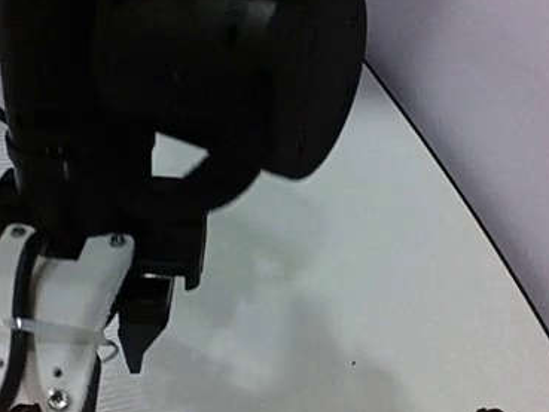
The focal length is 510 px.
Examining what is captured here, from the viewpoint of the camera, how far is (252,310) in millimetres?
426

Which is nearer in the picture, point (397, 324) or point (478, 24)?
point (397, 324)

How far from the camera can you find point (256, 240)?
476mm

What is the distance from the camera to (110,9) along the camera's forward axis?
0.413 feet

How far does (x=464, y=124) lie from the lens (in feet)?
2.24

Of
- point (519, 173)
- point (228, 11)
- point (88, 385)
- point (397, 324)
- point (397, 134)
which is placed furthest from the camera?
point (397, 134)

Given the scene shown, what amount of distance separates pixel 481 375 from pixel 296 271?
0.735 feet

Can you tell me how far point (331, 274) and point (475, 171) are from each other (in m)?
0.32

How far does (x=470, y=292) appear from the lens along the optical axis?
1.803 ft

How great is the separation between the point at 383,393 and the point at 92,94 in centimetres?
36.8

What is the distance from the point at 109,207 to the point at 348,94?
0.309ft

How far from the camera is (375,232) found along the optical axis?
548 mm

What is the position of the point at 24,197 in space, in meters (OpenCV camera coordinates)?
(-0.094, -0.003, 0.176)

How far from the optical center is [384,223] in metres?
0.57

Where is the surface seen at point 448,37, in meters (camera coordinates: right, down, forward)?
(0.254, -0.242, 0.683)

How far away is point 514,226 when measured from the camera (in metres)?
0.63

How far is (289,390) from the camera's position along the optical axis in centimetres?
39.2

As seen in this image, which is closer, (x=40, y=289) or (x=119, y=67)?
(x=119, y=67)

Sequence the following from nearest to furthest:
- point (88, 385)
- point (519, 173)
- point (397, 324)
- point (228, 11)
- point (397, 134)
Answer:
point (228, 11) < point (88, 385) < point (397, 324) < point (519, 173) < point (397, 134)

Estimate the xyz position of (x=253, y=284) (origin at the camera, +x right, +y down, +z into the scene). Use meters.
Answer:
(-0.018, 0.069, 0.443)

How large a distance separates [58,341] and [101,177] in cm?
5.9

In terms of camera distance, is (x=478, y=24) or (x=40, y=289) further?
(x=478, y=24)

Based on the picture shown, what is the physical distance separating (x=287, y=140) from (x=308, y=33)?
0.084 ft
